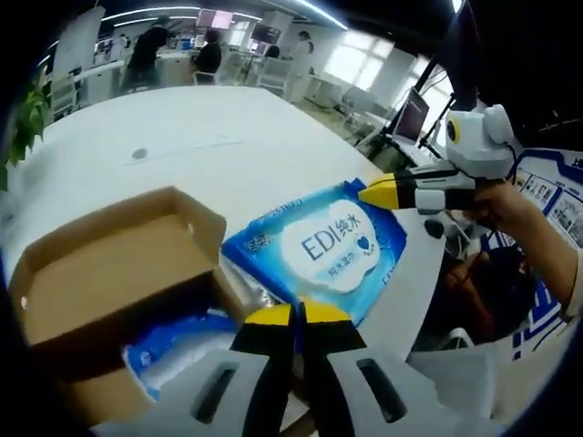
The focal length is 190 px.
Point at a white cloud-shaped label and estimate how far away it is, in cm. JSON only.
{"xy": [329, 249], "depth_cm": 15.3}
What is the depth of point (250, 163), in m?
0.392
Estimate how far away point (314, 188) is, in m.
0.411
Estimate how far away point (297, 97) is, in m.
3.412
